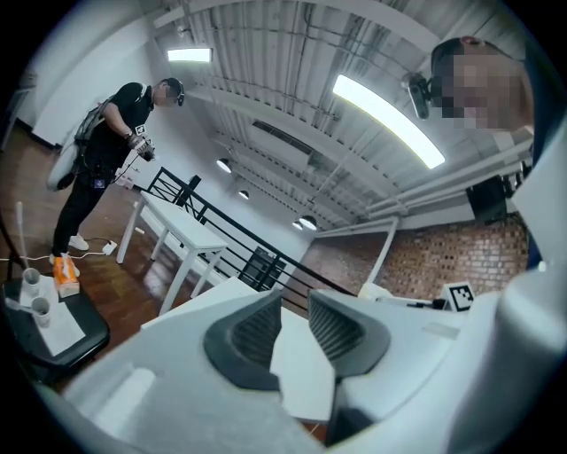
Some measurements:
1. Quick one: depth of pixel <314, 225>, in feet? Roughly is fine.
11 ft
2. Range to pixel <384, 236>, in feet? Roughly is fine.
7 ft
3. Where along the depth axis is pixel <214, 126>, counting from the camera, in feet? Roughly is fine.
11 ft
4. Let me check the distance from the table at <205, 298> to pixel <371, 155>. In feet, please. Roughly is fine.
8 ft
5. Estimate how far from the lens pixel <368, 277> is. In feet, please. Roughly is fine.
7 ft
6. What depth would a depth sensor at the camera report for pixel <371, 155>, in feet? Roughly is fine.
6 ft
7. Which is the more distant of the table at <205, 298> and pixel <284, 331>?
pixel <284, 331>
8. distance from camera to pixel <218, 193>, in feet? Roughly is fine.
16 ft
